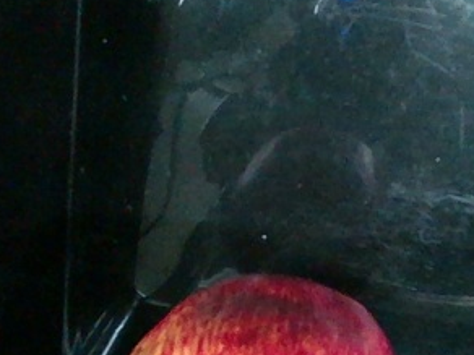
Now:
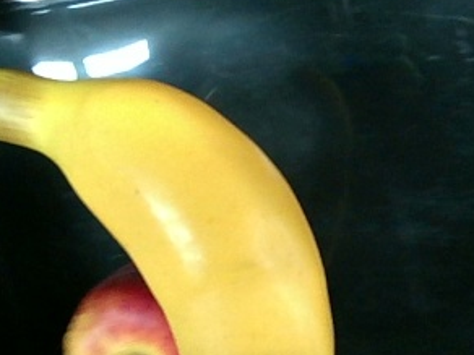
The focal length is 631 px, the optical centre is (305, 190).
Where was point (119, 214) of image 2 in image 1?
moved
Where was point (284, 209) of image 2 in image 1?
moved
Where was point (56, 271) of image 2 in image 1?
[157, 226]
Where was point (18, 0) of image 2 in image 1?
out of view
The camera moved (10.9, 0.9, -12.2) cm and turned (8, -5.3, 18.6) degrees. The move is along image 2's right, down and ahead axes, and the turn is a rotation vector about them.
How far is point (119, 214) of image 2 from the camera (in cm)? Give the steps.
Match in image 1: it moved, so can't triangulate
Depth ≈ 12.8 cm
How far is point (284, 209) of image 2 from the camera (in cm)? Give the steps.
Match in image 1: it moved, so can't triangulate
Depth ≈ 13.0 cm
